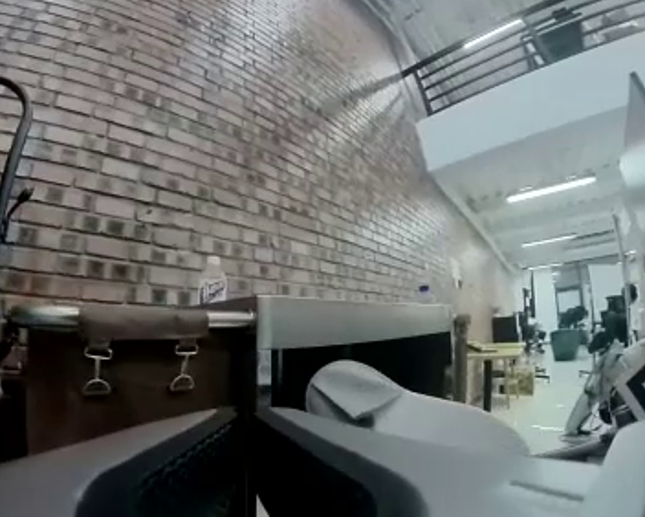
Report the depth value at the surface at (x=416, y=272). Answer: Roughly 2.165m from the viewpoint.
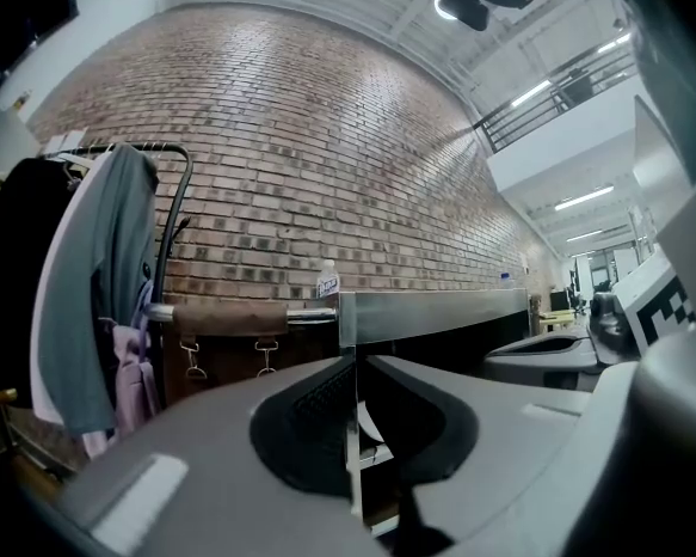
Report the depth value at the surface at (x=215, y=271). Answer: Roughly 0.578m from the viewpoint.
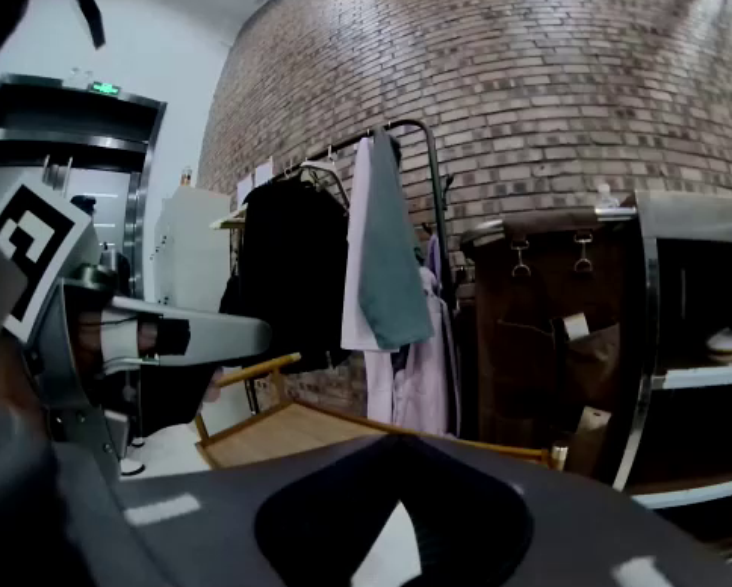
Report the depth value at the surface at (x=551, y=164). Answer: Roughly 0.594m from the viewpoint.
